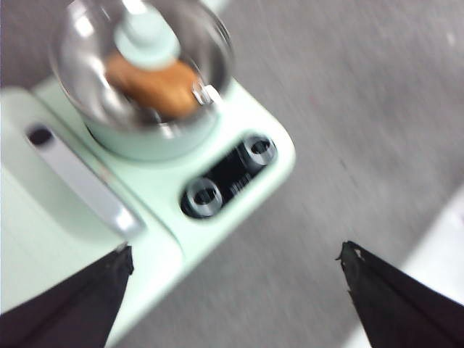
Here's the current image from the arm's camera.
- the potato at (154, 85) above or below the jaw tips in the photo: above
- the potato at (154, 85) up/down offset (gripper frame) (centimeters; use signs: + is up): 4.2
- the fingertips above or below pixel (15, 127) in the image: below
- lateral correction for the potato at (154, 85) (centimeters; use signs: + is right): -7.6
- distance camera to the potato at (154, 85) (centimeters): 29.6
